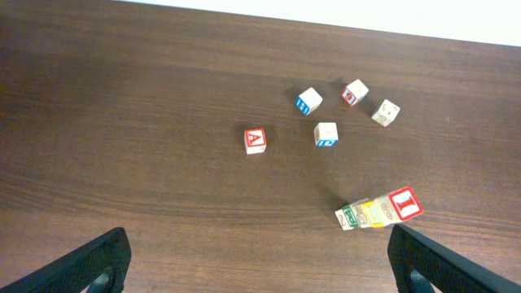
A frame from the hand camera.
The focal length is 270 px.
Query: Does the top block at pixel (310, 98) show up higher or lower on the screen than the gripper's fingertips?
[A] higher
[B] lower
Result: [A] higher
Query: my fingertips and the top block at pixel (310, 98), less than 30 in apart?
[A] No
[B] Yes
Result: [B] Yes
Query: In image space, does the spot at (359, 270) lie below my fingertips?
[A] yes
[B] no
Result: [A] yes
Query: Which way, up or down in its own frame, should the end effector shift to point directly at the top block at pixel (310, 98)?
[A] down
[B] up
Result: [A] down
